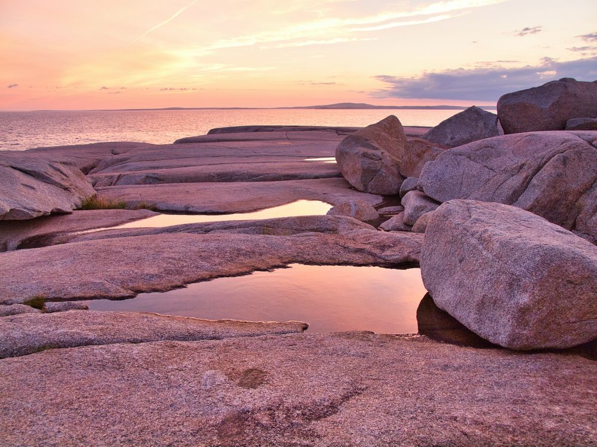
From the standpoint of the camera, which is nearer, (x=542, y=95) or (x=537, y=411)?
(x=537, y=411)

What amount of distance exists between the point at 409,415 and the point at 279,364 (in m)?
1.14

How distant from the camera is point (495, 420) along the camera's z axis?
3039mm

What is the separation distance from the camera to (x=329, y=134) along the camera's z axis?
37656 mm

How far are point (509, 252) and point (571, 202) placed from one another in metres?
4.47

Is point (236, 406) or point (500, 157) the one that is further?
point (500, 157)

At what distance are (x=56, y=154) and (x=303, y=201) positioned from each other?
18.4m

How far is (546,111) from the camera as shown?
13.0 m

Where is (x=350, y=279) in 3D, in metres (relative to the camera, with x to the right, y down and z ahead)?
(0.70, 0.75, 6.50)

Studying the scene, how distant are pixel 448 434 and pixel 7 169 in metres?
11.1

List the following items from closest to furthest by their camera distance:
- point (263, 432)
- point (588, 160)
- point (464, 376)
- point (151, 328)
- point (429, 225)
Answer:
point (263, 432)
point (464, 376)
point (151, 328)
point (429, 225)
point (588, 160)

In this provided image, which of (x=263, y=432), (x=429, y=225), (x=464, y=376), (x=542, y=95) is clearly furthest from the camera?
(x=542, y=95)

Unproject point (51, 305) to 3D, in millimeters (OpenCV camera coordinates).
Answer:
(-2696, 896, 5266)

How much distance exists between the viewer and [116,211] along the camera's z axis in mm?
11094

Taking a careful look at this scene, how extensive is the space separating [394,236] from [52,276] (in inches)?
196

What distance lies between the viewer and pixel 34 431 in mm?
2953

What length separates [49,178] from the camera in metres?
11.7

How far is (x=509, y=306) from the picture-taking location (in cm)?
418

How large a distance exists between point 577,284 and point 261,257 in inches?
164

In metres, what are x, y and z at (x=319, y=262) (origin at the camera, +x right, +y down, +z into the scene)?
(0.30, 0.57, 7.06)

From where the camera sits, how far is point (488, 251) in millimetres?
4578

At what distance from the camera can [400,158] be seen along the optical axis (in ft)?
51.8

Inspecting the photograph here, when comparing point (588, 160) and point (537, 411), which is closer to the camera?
point (537, 411)
